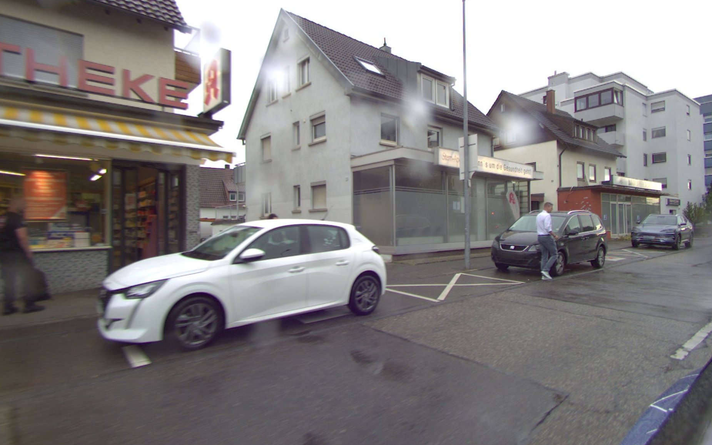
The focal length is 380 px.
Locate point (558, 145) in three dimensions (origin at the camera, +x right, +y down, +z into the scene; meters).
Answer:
(13.37, -4.90, 25.15)

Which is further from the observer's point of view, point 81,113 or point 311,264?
point 81,113

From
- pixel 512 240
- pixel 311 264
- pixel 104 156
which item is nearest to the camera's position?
pixel 311 264

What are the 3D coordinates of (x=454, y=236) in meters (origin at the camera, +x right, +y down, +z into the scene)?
(3.72, 0.49, 14.47)

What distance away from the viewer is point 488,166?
14.7 metres

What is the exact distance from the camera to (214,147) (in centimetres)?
652

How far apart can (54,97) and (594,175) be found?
1309 inches

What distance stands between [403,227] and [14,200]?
376 inches

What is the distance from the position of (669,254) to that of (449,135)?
10.1m

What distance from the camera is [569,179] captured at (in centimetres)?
2577

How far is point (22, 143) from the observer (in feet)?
21.5

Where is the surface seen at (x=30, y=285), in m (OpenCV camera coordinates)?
(-4.88, 0.91, 5.75)

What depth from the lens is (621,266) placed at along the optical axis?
1178 cm

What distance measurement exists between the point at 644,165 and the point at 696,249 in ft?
93.7

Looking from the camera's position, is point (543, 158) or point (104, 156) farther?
point (543, 158)

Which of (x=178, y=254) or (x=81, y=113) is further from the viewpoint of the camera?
(x=81, y=113)

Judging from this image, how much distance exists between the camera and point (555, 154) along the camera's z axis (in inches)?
996

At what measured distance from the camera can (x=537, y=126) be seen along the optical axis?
85.8 feet

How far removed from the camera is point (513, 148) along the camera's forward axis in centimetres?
2774

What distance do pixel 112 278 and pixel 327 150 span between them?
11.2m

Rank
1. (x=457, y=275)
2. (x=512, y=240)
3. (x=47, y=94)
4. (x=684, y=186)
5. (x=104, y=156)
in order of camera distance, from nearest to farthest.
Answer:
(x=47, y=94), (x=104, y=156), (x=457, y=275), (x=512, y=240), (x=684, y=186)

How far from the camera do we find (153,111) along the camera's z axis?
7179mm

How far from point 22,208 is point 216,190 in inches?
1553
